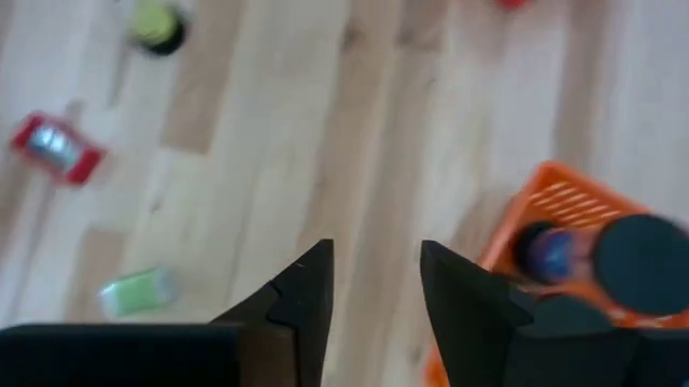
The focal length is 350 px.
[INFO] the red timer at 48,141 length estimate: 6.7 cm
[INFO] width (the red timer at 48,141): 4.1 cm
